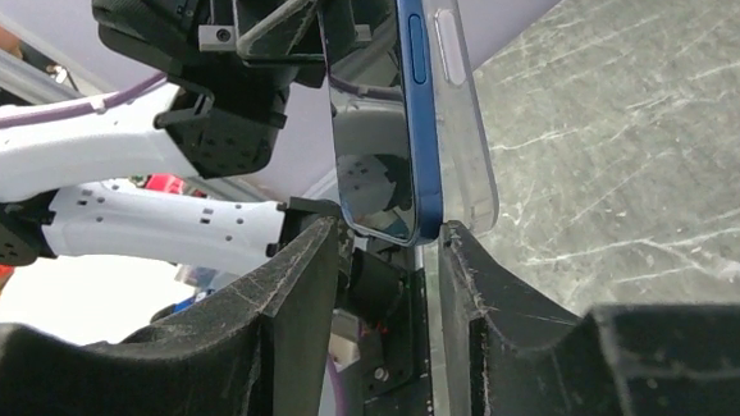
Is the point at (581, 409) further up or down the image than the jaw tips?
Down
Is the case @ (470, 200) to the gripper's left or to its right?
Right
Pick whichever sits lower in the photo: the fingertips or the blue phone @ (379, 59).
The fingertips
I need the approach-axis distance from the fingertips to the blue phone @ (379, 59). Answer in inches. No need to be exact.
Roughly 2 in
